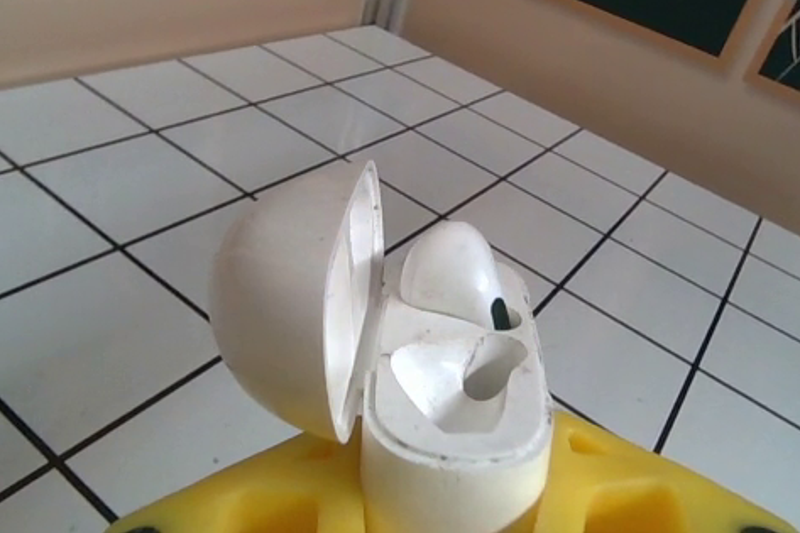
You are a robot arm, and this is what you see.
1. In a left-right mirrored copy of the photo, which side of the lid at (x=300, y=263) is the seated earbud at (x=450, y=268) on, left or right?
Left
2. If the seated earbud at (x=450, y=268) stays put and the lid at (x=300, y=263) is nudged sideways toward it, is the lid at (x=300, y=263) nudged left or right?
Right
